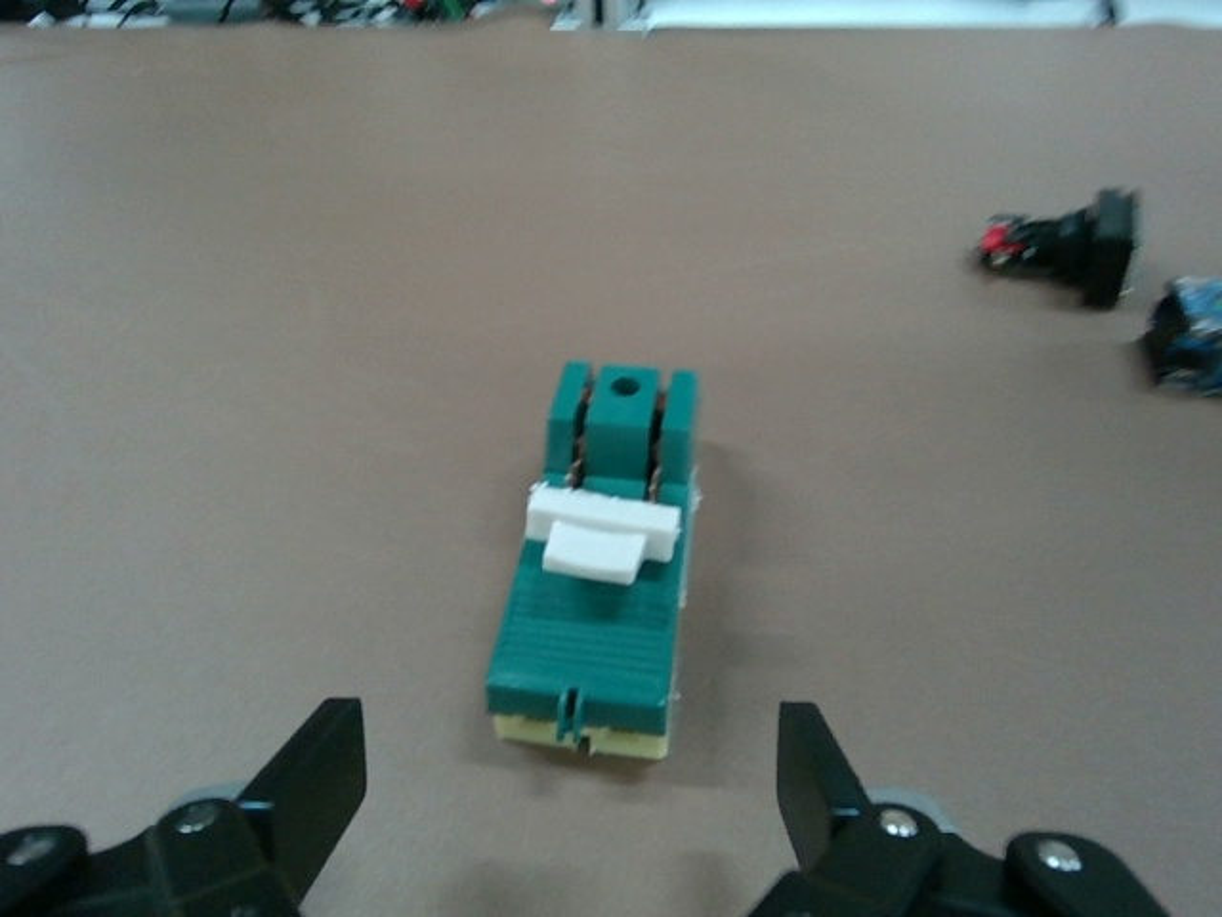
The width of the switch is 44mm.
The length of the switch is about 109mm.
From the viewpoint of this photo, the switch is 186mm away.
